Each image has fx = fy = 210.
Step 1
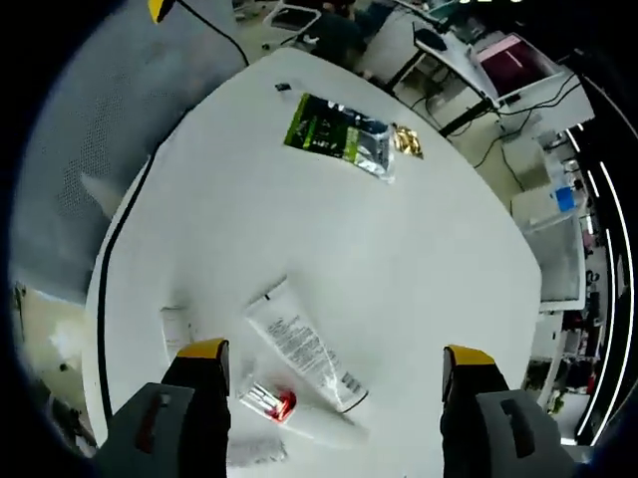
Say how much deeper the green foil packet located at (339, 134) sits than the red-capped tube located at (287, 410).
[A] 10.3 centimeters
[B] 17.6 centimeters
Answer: A
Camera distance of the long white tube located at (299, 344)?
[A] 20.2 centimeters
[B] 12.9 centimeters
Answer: A
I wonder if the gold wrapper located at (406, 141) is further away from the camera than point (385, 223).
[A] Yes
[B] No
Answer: A
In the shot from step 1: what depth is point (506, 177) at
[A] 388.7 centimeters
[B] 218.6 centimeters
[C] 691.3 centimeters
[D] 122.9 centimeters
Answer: B
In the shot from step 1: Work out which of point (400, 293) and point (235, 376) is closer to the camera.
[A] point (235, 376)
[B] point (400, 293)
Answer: A
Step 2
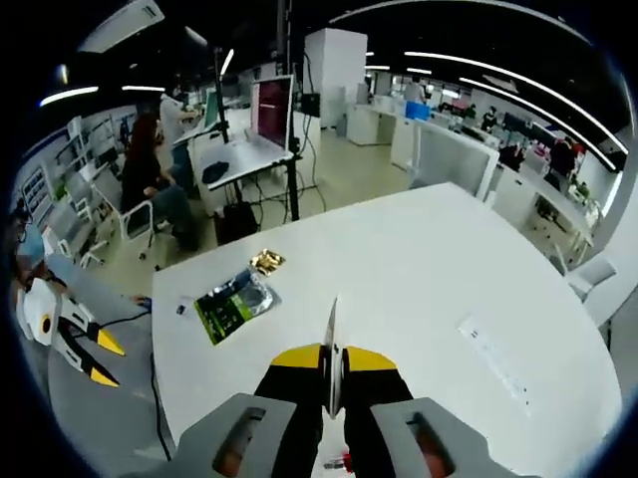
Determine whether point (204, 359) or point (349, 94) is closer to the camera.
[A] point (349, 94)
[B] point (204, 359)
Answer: B
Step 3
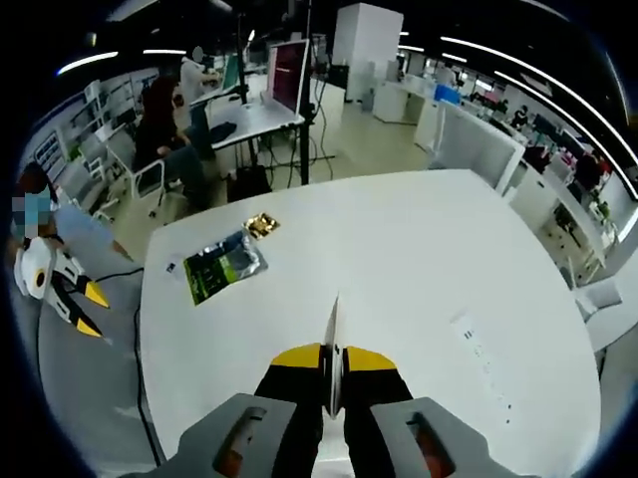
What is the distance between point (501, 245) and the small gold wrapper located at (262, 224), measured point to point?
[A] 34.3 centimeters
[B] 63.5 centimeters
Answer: B
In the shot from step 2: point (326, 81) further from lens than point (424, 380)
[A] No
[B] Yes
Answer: B
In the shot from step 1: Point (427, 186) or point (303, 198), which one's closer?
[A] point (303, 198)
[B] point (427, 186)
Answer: A
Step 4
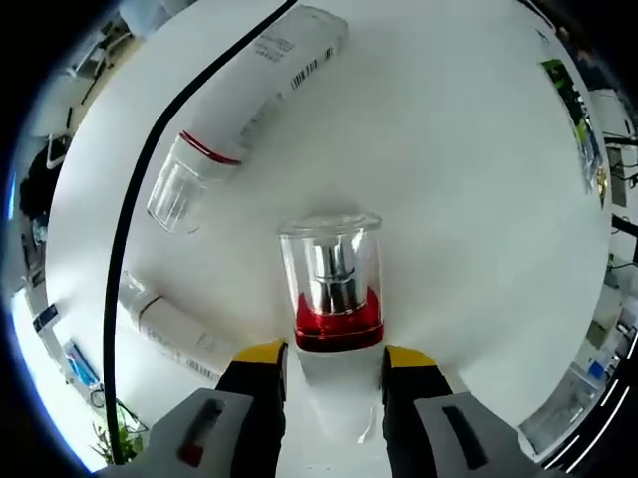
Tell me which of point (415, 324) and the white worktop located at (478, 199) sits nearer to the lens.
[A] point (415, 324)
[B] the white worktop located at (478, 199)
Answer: B
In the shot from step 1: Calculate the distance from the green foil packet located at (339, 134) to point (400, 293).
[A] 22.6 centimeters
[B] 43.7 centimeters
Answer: A
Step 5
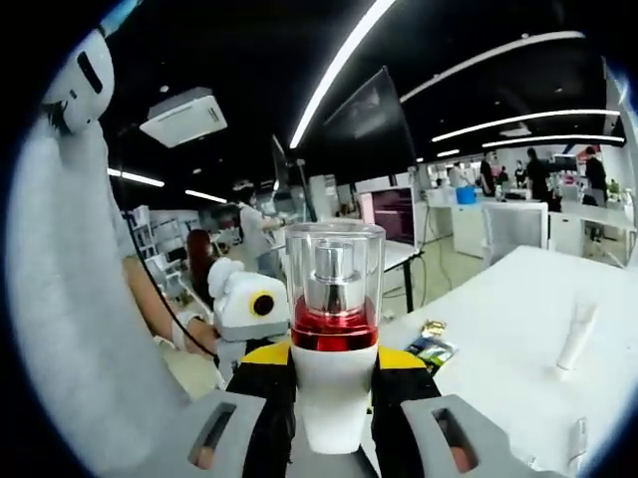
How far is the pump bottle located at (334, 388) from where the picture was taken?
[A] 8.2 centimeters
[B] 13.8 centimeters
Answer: A
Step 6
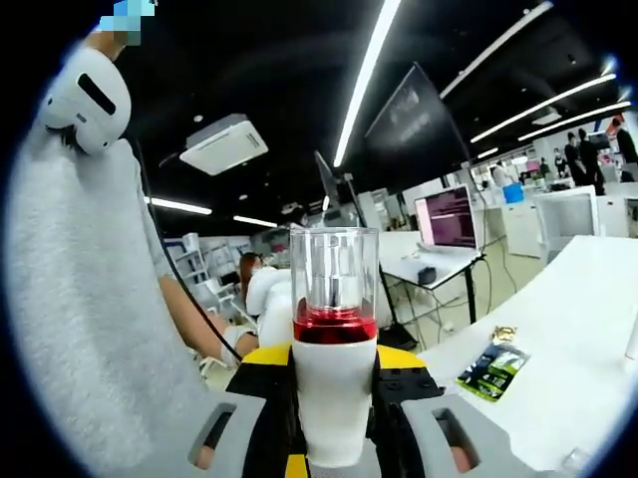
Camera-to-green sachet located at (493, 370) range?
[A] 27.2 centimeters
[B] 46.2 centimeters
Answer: A
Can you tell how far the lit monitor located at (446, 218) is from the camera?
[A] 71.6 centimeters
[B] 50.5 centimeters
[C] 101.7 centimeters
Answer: A
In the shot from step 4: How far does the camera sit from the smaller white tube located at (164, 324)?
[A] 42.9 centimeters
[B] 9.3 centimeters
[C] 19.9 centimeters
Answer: B
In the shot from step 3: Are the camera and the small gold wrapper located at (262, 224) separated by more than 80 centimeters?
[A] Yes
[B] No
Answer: B
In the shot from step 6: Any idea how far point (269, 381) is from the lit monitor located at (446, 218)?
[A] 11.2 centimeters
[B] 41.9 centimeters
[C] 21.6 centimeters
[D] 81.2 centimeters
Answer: D
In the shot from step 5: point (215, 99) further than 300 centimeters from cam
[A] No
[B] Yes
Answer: A
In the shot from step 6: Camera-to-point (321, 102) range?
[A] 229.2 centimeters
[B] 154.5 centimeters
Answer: A
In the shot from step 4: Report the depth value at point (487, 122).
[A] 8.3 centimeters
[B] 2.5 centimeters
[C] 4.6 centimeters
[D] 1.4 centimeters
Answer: A
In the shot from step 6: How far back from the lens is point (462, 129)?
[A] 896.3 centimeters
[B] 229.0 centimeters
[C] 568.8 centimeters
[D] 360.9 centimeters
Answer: D
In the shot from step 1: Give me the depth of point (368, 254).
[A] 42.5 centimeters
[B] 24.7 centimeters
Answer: B
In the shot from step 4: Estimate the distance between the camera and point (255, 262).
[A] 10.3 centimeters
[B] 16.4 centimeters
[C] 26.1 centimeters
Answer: A
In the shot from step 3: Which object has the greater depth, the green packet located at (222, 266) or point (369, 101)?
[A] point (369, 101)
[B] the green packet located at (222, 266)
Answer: A
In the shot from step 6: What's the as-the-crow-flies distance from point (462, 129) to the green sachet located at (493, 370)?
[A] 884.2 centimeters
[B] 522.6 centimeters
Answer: B
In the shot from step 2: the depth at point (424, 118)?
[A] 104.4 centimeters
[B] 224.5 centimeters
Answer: B
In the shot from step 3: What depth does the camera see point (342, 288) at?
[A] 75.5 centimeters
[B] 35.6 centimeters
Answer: B
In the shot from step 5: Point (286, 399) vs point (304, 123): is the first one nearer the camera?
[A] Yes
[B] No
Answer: A
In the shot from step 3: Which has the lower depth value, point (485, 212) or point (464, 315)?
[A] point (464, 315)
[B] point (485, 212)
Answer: A
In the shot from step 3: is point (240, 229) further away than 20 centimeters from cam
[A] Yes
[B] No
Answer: A
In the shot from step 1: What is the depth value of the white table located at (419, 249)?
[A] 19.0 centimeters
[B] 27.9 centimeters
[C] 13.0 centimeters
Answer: B
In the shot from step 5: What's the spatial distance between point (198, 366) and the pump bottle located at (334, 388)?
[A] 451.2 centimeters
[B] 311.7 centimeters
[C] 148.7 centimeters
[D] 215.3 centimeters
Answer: D
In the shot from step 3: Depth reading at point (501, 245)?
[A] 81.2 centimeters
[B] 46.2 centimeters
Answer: B
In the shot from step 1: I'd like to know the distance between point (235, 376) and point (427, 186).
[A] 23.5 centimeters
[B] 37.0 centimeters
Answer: B
